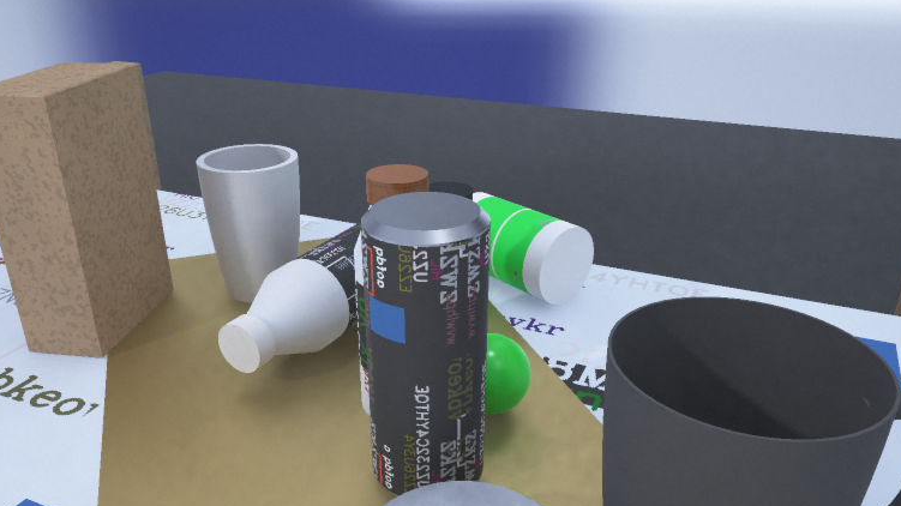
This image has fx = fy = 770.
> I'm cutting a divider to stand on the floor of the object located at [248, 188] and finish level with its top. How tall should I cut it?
89 millimeters
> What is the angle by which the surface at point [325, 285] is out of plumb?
45 degrees
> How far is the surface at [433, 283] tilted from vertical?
0 degrees
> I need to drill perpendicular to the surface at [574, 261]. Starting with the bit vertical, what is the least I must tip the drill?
90 degrees
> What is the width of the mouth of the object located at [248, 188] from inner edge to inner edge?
57 millimeters
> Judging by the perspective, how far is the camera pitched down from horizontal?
24 degrees
